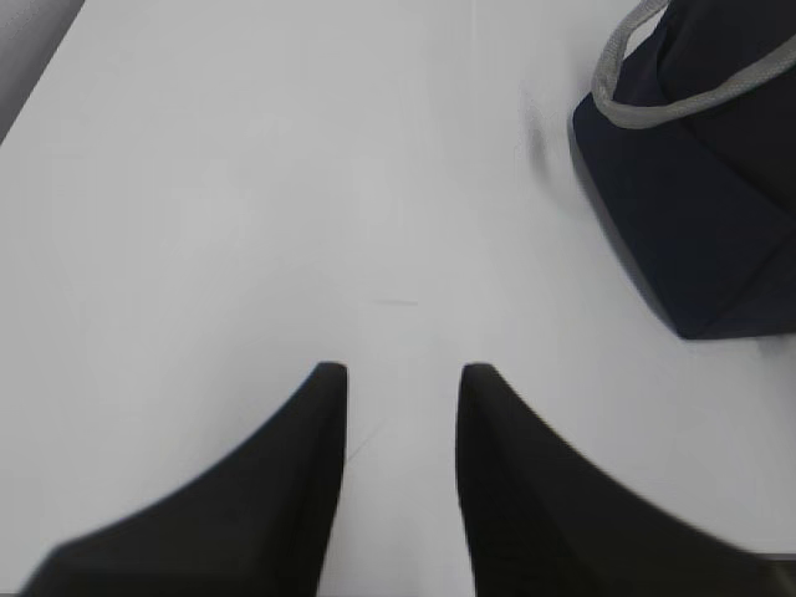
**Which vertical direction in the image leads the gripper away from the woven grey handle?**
down

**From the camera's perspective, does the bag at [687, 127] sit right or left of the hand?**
right

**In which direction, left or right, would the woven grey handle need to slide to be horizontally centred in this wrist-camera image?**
left

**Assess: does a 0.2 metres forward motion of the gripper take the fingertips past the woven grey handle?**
no

